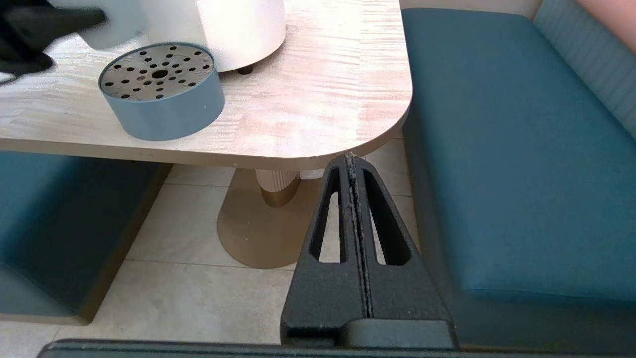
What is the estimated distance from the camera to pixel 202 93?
32.7 centimetres

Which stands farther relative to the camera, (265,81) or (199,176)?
(199,176)

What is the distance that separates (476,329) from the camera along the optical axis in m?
0.649

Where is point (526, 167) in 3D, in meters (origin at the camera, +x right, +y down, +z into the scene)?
(0.443, -0.027, 0.689)

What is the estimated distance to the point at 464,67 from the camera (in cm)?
95.3

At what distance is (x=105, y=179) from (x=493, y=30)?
130.0cm

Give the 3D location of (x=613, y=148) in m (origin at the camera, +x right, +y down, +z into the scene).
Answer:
(0.657, -0.069, 0.720)

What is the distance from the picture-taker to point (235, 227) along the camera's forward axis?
3.517ft

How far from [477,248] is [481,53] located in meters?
0.711

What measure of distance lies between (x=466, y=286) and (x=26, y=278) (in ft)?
2.881

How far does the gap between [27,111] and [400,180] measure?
1040 mm

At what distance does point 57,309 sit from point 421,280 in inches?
40.35

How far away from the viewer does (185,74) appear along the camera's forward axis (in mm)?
337

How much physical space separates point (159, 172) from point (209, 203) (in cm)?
21.6

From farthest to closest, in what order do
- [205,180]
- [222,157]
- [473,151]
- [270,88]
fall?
1. [205,180]
2. [473,151]
3. [270,88]
4. [222,157]

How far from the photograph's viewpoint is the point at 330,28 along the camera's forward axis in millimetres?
465

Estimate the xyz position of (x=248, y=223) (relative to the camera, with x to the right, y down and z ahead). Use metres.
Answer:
(-0.241, 0.145, 1.081)

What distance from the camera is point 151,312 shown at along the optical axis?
90.4cm

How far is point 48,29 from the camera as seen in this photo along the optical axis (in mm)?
263

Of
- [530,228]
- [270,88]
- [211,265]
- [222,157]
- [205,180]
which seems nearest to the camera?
[222,157]

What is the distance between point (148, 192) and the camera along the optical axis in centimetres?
109.4

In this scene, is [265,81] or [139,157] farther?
[265,81]

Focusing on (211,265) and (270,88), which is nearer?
(270,88)
